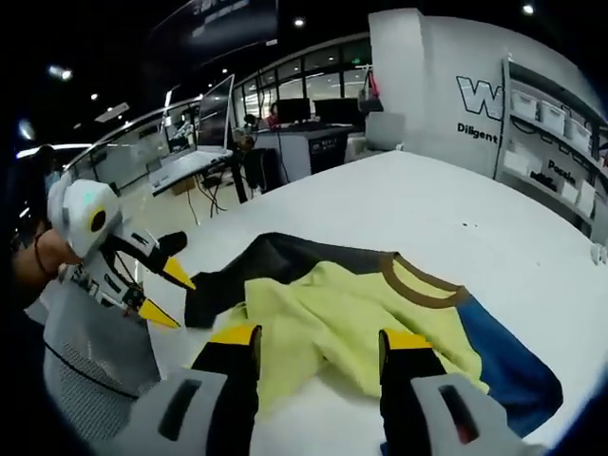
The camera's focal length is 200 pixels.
Do you think the brown collar @ x=418, y=280 or the spot at x=462, y=100 is closer to the camera? Use a full sentence. In the depth comparison of the brown collar @ x=418, y=280 and the spot at x=462, y=100, the closer one is the brown collar @ x=418, y=280.
Could you estimate how far the spot at x=344, y=127 is from the camera, in cm? Tell me briefly. The camera depth at the spot at x=344, y=127 is 209.3 cm.
How much depth separates the black sleeve @ x=247, y=271 from the spot at x=425, y=117, in cm? Use a full sentence. The front-to-back separation from the black sleeve @ x=247, y=271 back to the spot at x=425, y=117 is 145.0 cm.
Depth of the spot at x=224, y=326 from the viewer, in cm? Use a full sentence. The estimated depth of the spot at x=224, y=326 from the camera is 22.1 cm.
Which is the closer of the two, the spot at x=467, y=268 or the spot at x=420, y=160? Use a full sentence. Comparing how far the spot at x=467, y=268 and the spot at x=420, y=160 are from the camera, the nearer is the spot at x=467, y=268.
Depth estimate for the spot at x=412, y=241, please. In cm, please. Tell me briefly. The spot at x=412, y=241 sits 33.1 cm from the camera.
Say how far the brown collar @ x=418, y=280 is from the black sleeve @ x=247, y=271. In cm, please. Use a full sentence. The vector from the brown collar @ x=418, y=280 to the black sleeve @ x=247, y=271 has a length of 25.3 cm.
